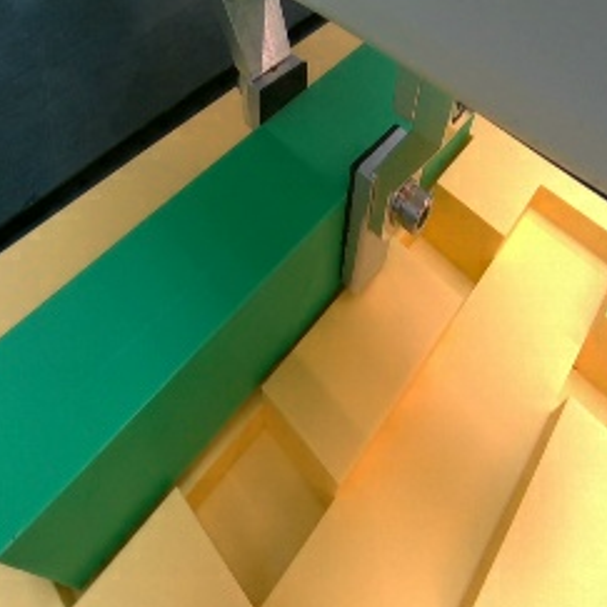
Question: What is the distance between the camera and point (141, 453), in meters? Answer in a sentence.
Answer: The range from the camera to point (141, 453) is 0.092 m.

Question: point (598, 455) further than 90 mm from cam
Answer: Yes

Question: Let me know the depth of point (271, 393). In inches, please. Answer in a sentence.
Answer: Point (271, 393) appears at a camera distance of 4.8 in.

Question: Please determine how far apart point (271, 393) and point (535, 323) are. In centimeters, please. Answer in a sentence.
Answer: In the real scene, point (271, 393) and point (535, 323) are separated by 10.5 cm, point to point.

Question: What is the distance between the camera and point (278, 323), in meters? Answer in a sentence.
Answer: The distance from the camera to point (278, 323) is 0.117 m.

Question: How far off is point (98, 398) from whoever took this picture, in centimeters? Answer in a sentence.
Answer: From where the picture was taken, point (98, 398) is about 8.5 cm away.

